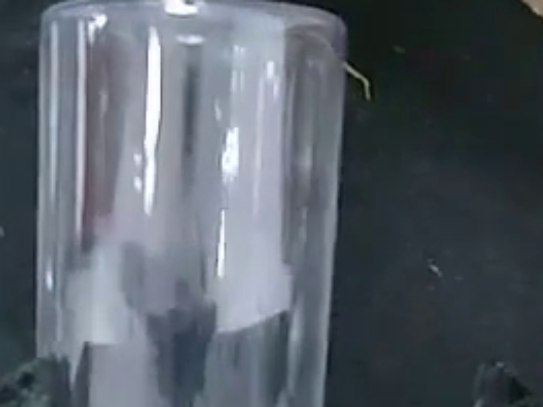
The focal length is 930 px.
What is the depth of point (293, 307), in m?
0.122
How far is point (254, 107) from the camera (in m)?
0.114
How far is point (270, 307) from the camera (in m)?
0.119
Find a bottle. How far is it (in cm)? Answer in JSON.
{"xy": [190, 109], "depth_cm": 11.3}
